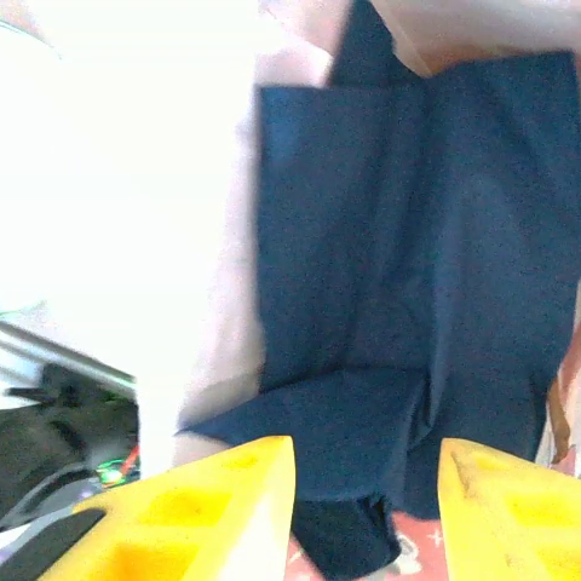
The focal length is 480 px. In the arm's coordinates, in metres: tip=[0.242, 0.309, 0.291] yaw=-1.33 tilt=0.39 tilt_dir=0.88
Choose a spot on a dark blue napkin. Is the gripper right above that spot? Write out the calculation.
Dark blue napkin: at (412, 242)
Spot straight below the gripper: (426, 335)
Offset right in the picture: about -0.009 m
Offset up in the picture: about 0.036 m
Picture right, in the arm's axes = (cos(yaw), sin(yaw)) = (cos(-1.33), sin(-1.33)) = (0.238, -0.971)
Picture up, in the arm's axes = (-sin(yaw), cos(yaw)) = (0.971, 0.238)
Move = offset right * picture right + offset up * picture up = -0.009 * (0.238, -0.971) + 0.036 * (0.971, 0.238) = (0.033, 0.017) m
Goal = tip + move = (0.242, 0.309) + (0.033, 0.017) = (0.275, 0.326) m
Length of the move = sqrt(0.033^2 + 0.017^2) = 0.037 m
Lined up (within 0.02 m)? 0.037 >= 0.02, so no
